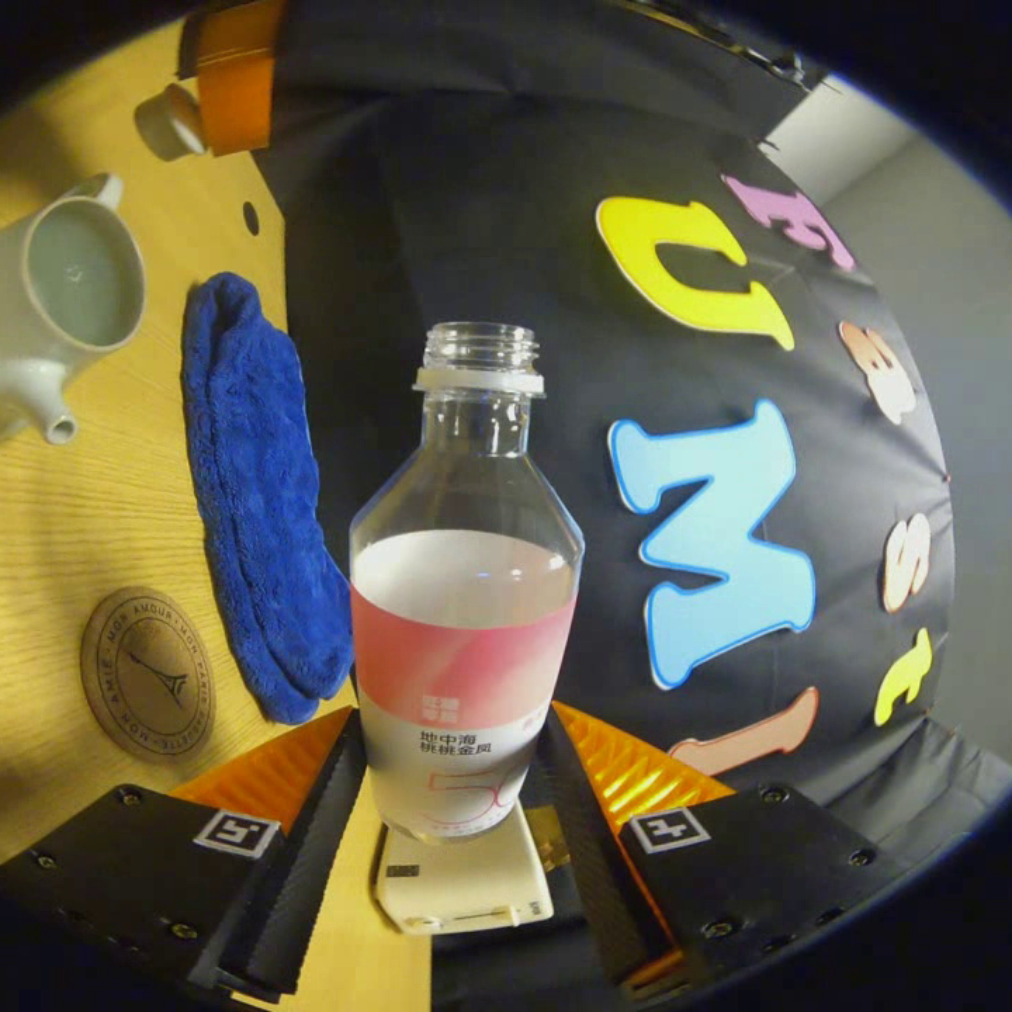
**Wider than 0.021 metres? I mean the bottle near (467, 539).**
yes

